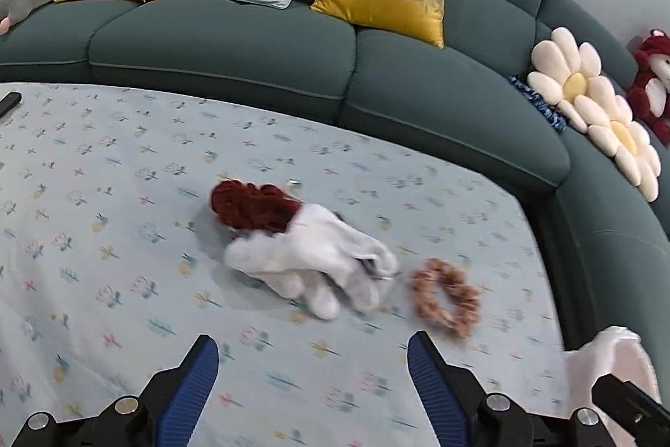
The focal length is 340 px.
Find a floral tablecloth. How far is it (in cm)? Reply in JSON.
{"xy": [65, 276], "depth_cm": 22.4}
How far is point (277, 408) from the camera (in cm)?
21.4
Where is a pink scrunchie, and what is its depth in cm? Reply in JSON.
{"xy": [444, 296], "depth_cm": 29.9}
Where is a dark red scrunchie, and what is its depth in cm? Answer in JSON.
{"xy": [252, 204], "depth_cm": 26.1}
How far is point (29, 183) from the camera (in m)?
0.261
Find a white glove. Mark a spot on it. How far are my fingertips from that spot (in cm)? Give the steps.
Where the fingertips would meet: at (310, 335), depth ≈ 13.1 cm
White glove: at (310, 265), depth ≈ 24.6 cm
Ahead = object depth − fingertip depth = 24.6 − 13.1 = 11.5 cm
Right of the fingertips ≈ 0.0 cm
Down from the fingertips ≈ -2.2 cm
Total distance = √(ahead² + right² + down²) = √(11.5² + 0.0² + (-2.2)²) = 11.7 cm
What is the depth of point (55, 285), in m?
0.217
